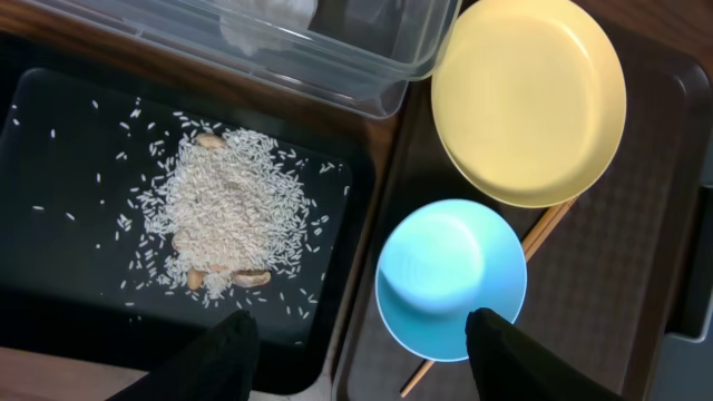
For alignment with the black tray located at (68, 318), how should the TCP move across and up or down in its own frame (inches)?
Left by 8in, down by 5in
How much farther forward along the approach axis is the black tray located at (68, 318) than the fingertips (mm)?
125mm
